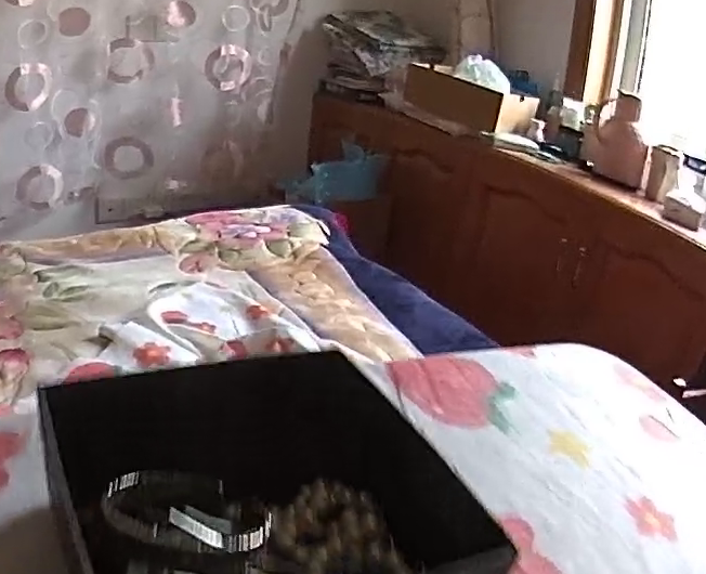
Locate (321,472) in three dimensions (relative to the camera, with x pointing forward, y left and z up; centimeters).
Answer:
(28.0, 1.3, -8.0)

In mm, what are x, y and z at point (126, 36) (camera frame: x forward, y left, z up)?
(1833, 613, 786)

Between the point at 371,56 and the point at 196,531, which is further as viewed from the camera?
the point at 371,56

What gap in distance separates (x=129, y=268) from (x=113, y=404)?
3.212 ft

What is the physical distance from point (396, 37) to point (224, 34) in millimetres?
559

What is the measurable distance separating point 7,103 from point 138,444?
5.942 feet

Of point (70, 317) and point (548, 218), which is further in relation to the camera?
point (548, 218)

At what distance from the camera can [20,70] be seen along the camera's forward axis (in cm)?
169.1

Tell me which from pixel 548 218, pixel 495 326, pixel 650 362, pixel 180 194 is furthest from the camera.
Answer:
pixel 180 194

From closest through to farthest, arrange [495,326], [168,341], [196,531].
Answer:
[196,531] → [168,341] → [495,326]

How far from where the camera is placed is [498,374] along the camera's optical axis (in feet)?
1.381

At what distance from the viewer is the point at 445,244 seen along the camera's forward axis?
6.126ft

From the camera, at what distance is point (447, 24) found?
2.171 m

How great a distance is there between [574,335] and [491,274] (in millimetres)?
296

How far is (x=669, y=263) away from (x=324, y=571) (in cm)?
131.8

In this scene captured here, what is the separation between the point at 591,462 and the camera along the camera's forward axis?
0.352 m

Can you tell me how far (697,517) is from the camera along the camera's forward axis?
0.327 metres

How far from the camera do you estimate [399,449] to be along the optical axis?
242 millimetres

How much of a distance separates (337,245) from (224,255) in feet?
0.813

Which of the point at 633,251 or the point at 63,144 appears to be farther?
the point at 63,144

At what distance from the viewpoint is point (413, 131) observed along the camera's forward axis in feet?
6.329

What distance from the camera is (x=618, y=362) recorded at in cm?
49.0

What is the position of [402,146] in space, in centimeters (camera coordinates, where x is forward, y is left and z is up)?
(197.3, -15.8, 42.2)
